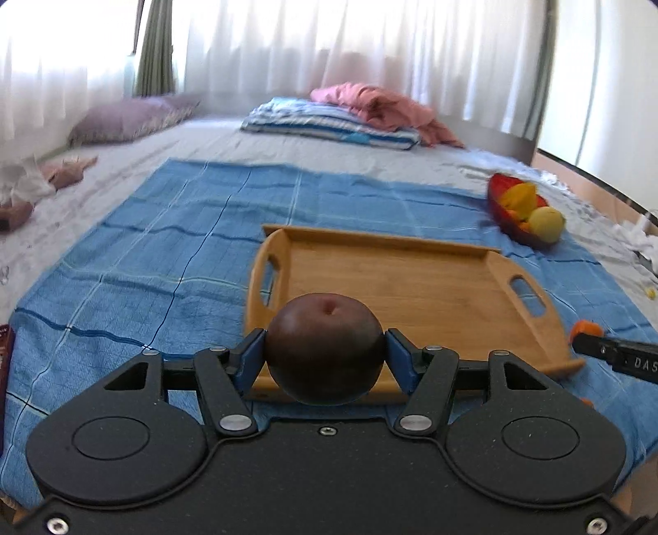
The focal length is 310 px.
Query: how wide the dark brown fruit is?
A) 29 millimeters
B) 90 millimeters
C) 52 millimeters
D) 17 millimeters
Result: C) 52 millimeters
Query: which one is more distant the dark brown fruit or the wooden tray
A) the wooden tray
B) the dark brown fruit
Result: A) the wooden tray
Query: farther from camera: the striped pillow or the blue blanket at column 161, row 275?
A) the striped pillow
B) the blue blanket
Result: A) the striped pillow
